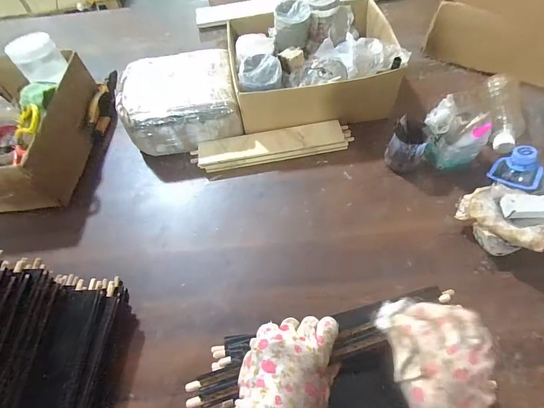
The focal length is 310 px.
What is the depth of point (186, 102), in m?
0.599
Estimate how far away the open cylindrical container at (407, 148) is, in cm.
57.4
